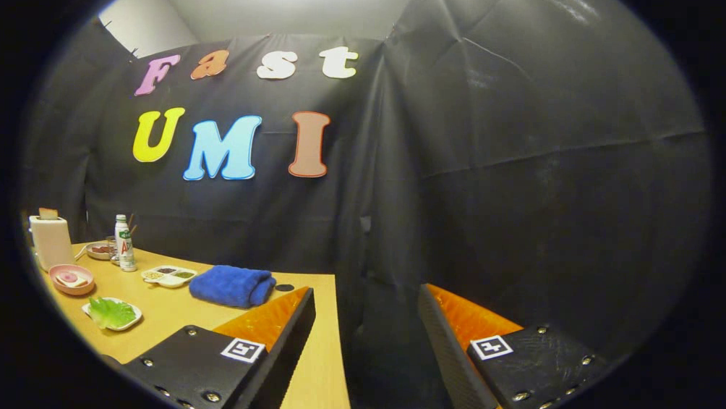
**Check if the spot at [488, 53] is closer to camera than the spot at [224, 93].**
Yep

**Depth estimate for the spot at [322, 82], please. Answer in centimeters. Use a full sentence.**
The camera sees the spot at [322, 82] at a depth of 66.5 cm.

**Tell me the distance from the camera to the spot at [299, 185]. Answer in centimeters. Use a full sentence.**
The distance from the camera to the spot at [299, 185] is 67.1 cm.

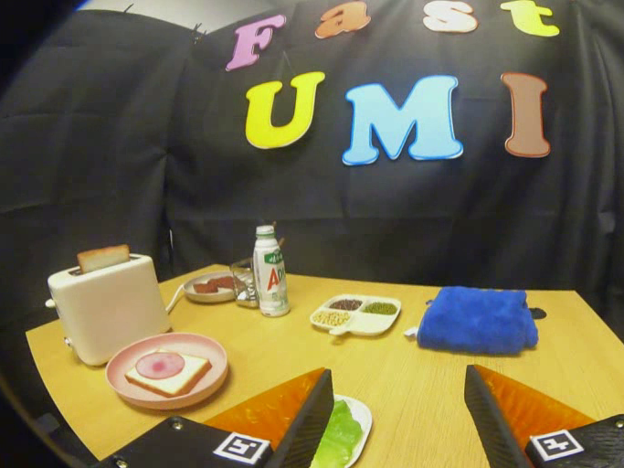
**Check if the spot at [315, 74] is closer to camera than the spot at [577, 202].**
Nope

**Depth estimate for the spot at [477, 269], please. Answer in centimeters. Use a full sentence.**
The camera sees the spot at [477, 269] at a depth of 59.5 cm.

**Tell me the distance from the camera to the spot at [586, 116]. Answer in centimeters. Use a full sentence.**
The distance from the camera to the spot at [586, 116] is 40.2 cm.

